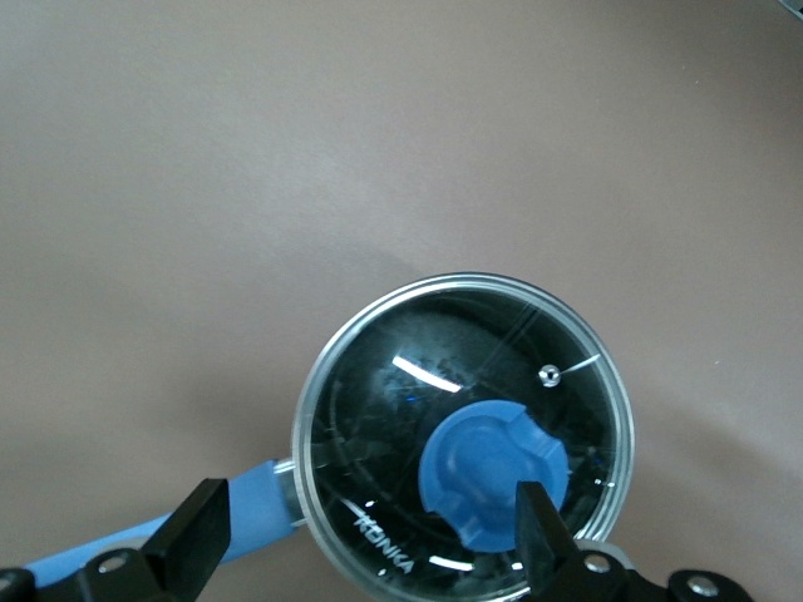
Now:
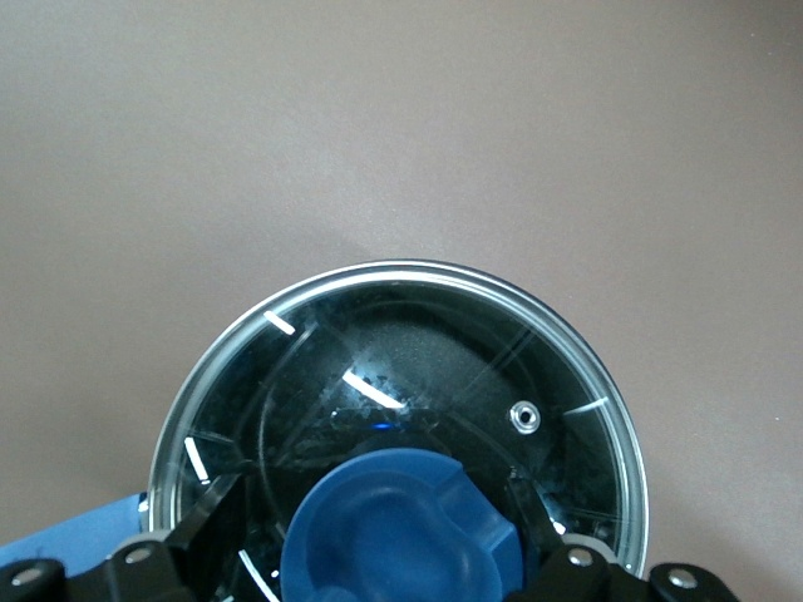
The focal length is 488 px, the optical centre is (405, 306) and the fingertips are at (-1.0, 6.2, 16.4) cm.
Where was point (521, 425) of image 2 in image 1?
[548, 381]
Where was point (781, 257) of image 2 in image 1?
[713, 241]
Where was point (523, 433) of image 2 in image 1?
[550, 386]
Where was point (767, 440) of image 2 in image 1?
[710, 379]
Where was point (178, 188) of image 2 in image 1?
[244, 220]
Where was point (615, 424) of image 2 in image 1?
[606, 373]
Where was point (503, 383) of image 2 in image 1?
[517, 353]
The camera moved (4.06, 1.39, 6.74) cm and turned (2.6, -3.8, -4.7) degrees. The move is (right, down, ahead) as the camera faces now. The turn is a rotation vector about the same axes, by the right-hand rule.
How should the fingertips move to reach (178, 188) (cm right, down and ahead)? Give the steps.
In image 1: (244, 220)
Lens distortion: small
Corrected for the turn = (244, 220) rotated by (-2.6, 3.8, 4.7) degrees = (287, 233)
Shift in x = 287 - 178 = 109 px
Pixels from centre = 287 - 405 = -118 px
Depth = (focal length * move right - pixels from centre * move ahead) / shift = (488 * 4.06 - (-118) * 6.74) / 109 = (1981.28 - (-795.32)) / 109 = 2776.6 / 109 = 25.5 cm
Right of the camera = (x - centre x) * depth / focal length = (178 - 405) * 25.5 / 488 = -11.9 cm
Down from the camera = (y - centre y) * depth / focal length = (188 - 306) * 25.5 / 488 = -6.2 cm
Offset = (right, down, depth) - fingertips = (-11.9, -6.2, 25.5) - (-1.0, 6.2, 16.4) = (-10.9, -12.4, 9.1) cm
Between the fingers? no
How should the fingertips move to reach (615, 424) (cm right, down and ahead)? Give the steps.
In image 1: (606, 373)
Lens distortion: small
Corrected for the turn = (606, 373) rotated by (-2.6, 3.8, 4.7) degrees = (639, 416)
Shift in x = 639 - 615 = 24 px
Pixels from centre = 639 - 405 = 234 px
Depth = (focal length * move right - pixels from centre * move ahead) / shift = (488 * 4.06 - 234 * 6.74) / 24 = (1981.28 - 1577.16) / 24 = 404.12 / 24 = 16.8 cm
Right of the camera = (x - centre x) * depth / focal length = (615 - 405) * 16.8 / 488 = 7.2 cm
Down from the camera = (y - centre y) * depth / focal length = (424 - 306) * 16.8 / 488 = 4.1 cm
Offset = (right, down, depth) - fingertips = (7.2, 4.1, 16.8) - (-1.0, 6.2, 16.4) = (8.2, -2.1, 0.4) cm
Between the fingers? no
